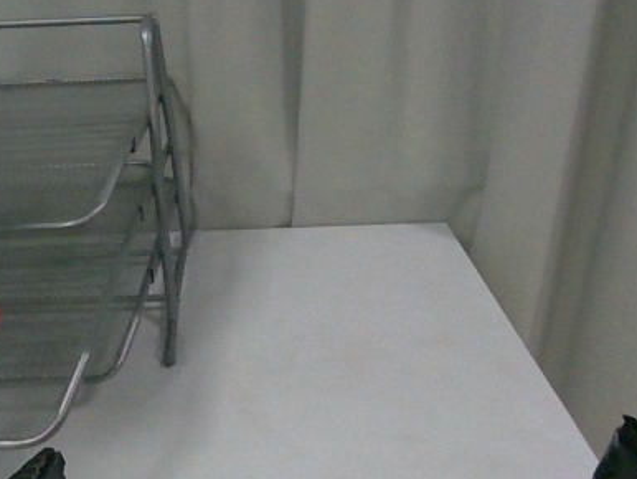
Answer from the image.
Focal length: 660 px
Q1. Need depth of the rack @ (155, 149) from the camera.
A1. 0.561 m

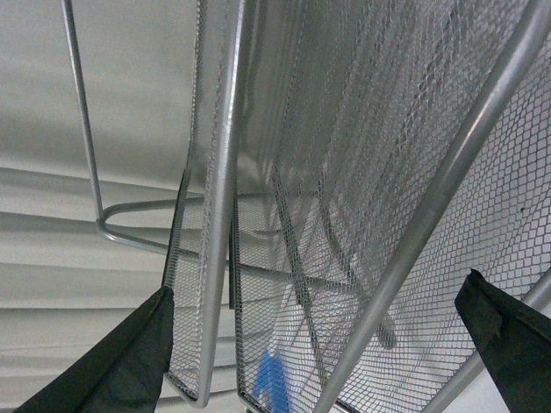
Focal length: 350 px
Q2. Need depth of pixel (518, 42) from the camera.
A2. 0.077 m

